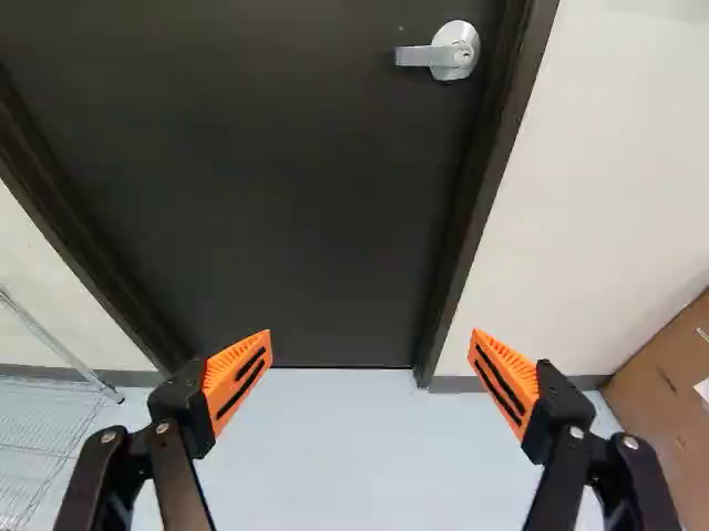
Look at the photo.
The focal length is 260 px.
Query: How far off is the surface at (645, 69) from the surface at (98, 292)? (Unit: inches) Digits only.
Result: 50.1
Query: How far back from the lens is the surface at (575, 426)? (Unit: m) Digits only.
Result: 0.109
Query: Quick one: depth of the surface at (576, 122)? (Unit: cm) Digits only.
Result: 47.7
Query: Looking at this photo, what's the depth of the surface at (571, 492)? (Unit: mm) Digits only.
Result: 82
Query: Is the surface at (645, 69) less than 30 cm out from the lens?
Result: No.
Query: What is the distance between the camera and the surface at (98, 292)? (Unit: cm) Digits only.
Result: 69.4
